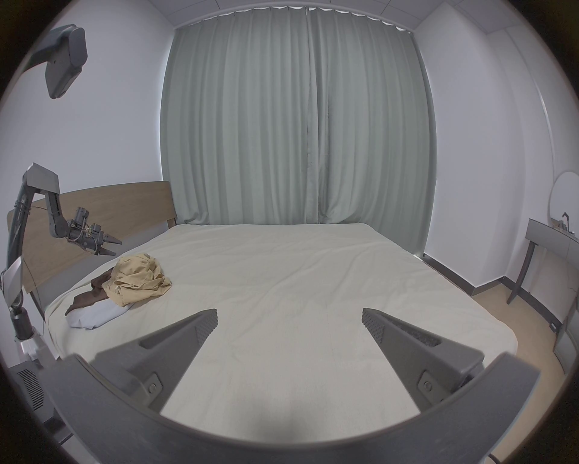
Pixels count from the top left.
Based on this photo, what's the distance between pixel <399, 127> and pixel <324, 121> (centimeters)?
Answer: Approximately 74.1 cm
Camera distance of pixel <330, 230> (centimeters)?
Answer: Approximately 125.5 cm
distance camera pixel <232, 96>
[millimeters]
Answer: Approximately 1102 mm
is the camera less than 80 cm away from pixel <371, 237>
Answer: No
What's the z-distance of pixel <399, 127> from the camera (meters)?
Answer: Approximately 1.109 m
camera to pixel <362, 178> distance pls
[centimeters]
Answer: Approximately 128.5 cm
